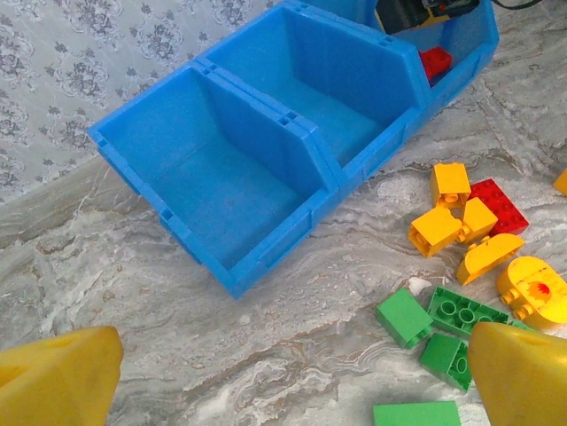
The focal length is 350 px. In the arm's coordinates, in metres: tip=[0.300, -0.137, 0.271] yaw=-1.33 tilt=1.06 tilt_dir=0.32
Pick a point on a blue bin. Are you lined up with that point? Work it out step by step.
Blue bin: at (249, 142)
Where the gripper would land if it went straight down: (338, 418)
Error right in the picture ≈ -0.083 m
Error up in the picture ≈ 0.294 m
Picture right, in the arm's axes = (cos(yaw), sin(yaw)) = (cos(-1.33), sin(-1.33)) = (0.238, -0.971)
Picture up, in the arm's axes = (-sin(yaw), cos(yaw)) = (0.971, 0.238)
Move = error right × picture right + error up × picture up = -0.083 × (0.238, -0.971) + 0.294 × (0.971, 0.238) = (0.266, 0.151) m
New position = tip + move = (0.300, -0.137) + (0.266, 0.151) = (0.566, 0.014) m
Length of the move = √(0.266² + 0.151²) = 0.306 m
Lined up (within 0.02 m)? 0.306 ≥ 0.02, so no
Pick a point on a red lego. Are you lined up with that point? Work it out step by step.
Red lego: at (510, 222)
Where the gripper would land if it went straight down: (338, 418)
Error right in the picture ≈ 0.188 m
Error up in the picture ≈ 0.167 m
Picture right, in the arm's axes = (cos(yaw), sin(yaw)) = (cos(-1.33), sin(-1.33)) = (0.238, -0.971)
Picture up, in the arm's axes = (-sin(yaw), cos(yaw)) = (0.971, 0.238)
Move = error right × picture right + error up × picture up = 0.188 × (0.238, -0.971) + 0.167 × (0.971, 0.238) = (0.207, -0.143) m
New position = tip + move = (0.300, -0.137) + (0.207, -0.143) = (0.507, -0.280) m
Length of the move = √(0.207² + (-0.143)²) = 0.252 m
Lined up (within 0.02 m)? 0.252 ≥ 0.02, so no
